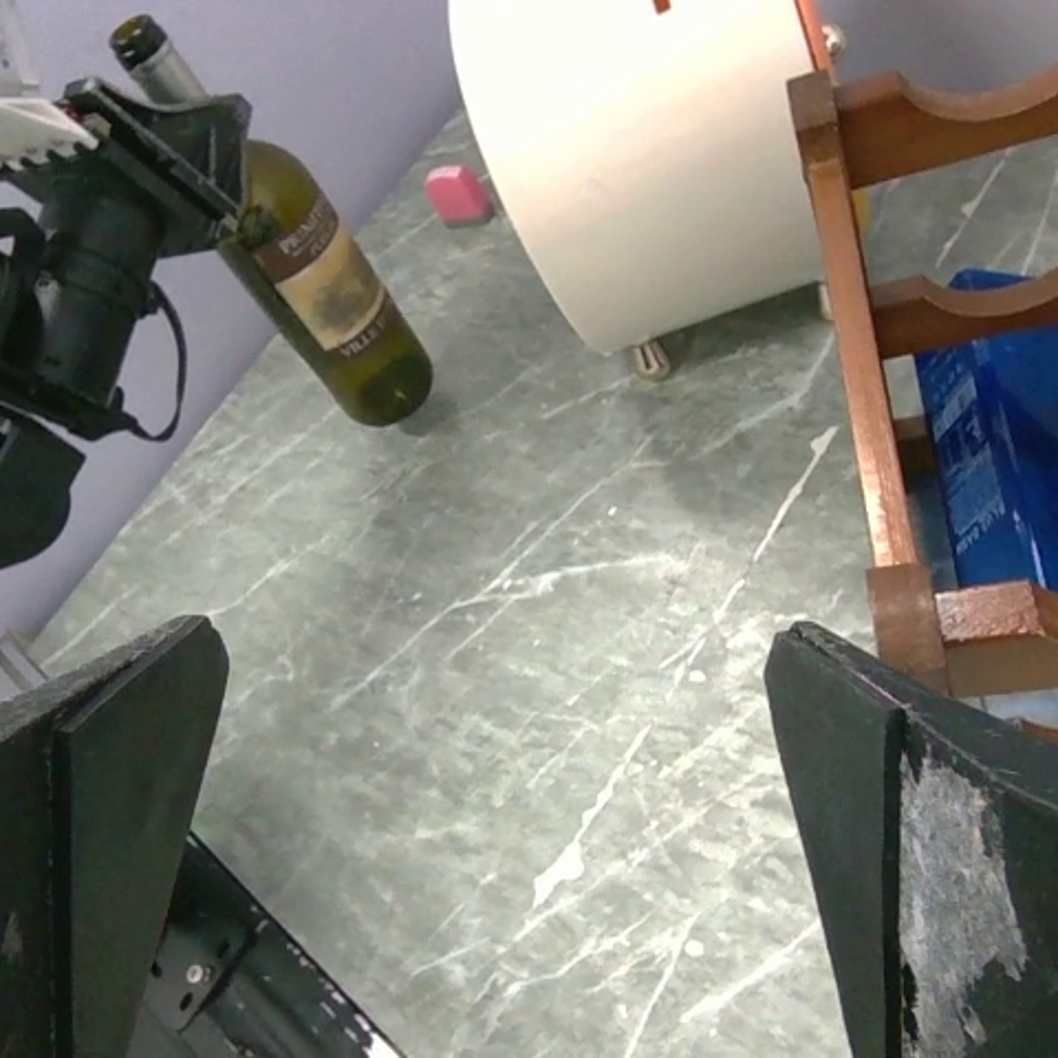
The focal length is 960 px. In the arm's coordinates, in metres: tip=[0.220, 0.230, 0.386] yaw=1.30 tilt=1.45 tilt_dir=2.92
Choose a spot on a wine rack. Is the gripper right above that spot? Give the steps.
Wine rack: at (997, 638)
Going straight down, the gripper lands at: (839, 973)
Offset right in the picture ≈ 0.080 m
Offset up in the picture ≈ 0.037 m
Picture right, in the arm's axes = (cos(yaw), sin(yaw)) = (cos(1.30), sin(1.30)) = (0.267, 0.964)
Picture up, in the arm's axes = (-sin(yaw), cos(yaw)) = (-0.964, 0.267)
Move = offset right × picture right + offset up × picture up = 0.080 × (0.267, 0.964) + 0.037 × (-0.964, 0.267) = (-0.014, 0.087) m
Target = tip + move = (0.220, 0.230) + (-0.014, 0.087) = (0.206, 0.317) m
Distance to move = √((-0.014)² + 0.087²) = 0.088 m
Lined up (within 0.02 m)? 0.088 ≥ 0.02, so no
